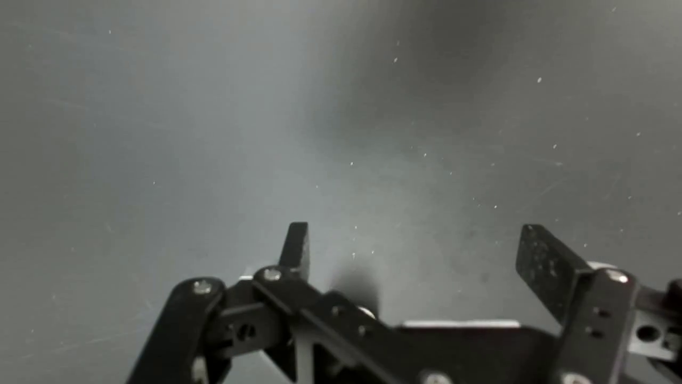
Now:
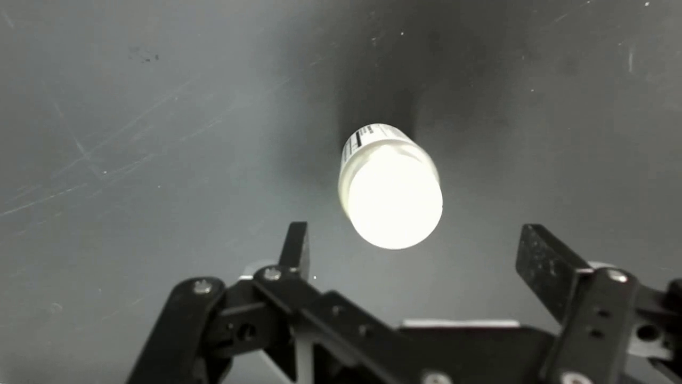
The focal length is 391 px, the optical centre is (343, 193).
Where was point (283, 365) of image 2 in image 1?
on the gripper
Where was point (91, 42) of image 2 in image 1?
[164, 244]
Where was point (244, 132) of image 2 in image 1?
hidden
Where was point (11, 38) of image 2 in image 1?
[111, 239]
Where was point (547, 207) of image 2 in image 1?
hidden
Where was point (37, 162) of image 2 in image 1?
[118, 312]
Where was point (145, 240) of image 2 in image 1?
hidden
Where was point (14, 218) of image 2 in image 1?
[97, 346]
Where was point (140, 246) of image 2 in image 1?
hidden
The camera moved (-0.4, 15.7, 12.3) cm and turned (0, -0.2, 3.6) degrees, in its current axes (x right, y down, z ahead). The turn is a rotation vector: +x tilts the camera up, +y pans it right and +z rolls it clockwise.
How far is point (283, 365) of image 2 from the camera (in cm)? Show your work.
Same point in image 1: it moves with the camera, so can't triangulate
Depth ~ 10.8 cm
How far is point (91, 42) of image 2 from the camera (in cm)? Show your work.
Same point in image 1: (164, 244)
Lens distortion: small
Without the rotation = (164, 244) rotated by (0, 0.2, -3.6) degrees = (169, 255)
Shift in y = 255 - 42 = 213 px
Pixels from centre = 255 - 193 = 62 px
Depth = (focal length * move down - pixels from centre * move ahead) / shift = (391 * 15.7 - 62 * 12.3) / 213 = (6138.7 - 762.6) / 213 = 5376.1 / 213 = 25.2 cm
